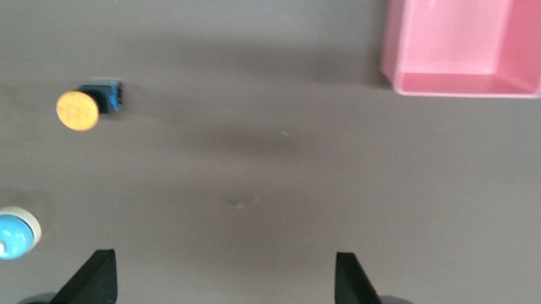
Using the camera on the wrist, should the hand be nudged up or down to point right at the yellow button @ <76, 107>?
up
Should the TCP slide left or right to align with the yellow button @ <76, 107>?
left
How far away along the pointing direction is the yellow button @ <76, 107> from the gripper fingertips?
~198 millimeters
